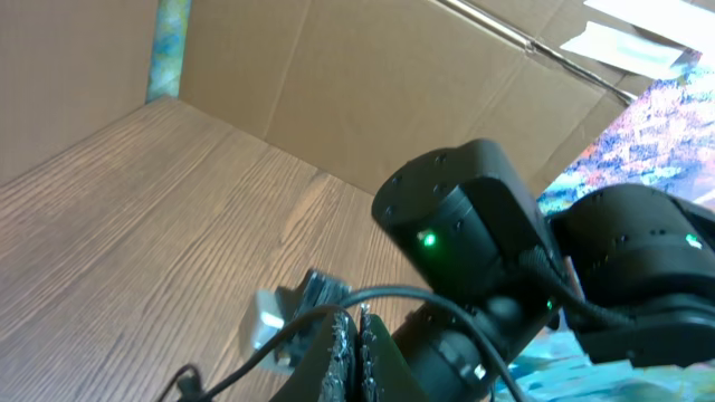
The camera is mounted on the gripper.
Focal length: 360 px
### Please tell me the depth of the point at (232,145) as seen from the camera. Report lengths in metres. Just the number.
0.78

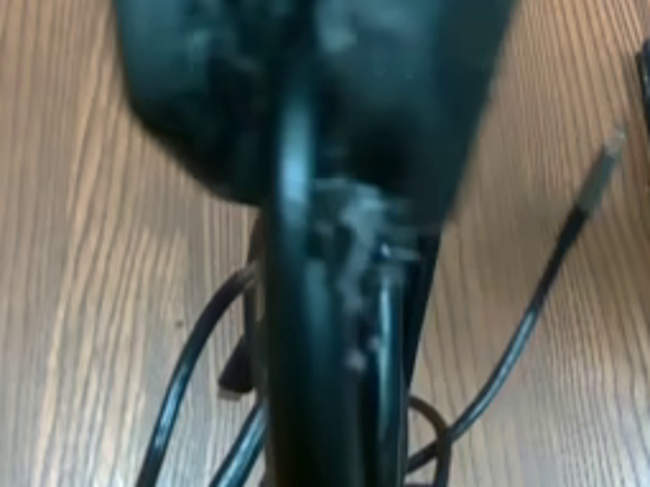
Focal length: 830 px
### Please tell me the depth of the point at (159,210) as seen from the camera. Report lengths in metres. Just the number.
0.51

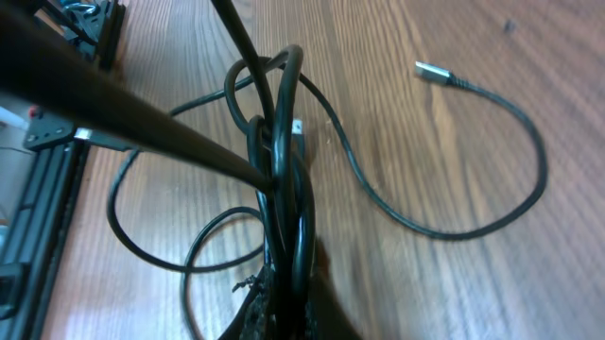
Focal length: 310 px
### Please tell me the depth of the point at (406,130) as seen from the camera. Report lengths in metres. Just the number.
0.24

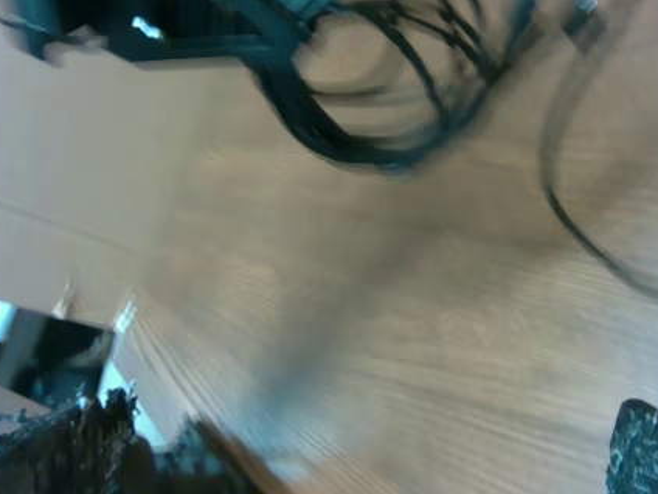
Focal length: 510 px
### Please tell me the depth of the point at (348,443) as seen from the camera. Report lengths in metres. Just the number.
0.44

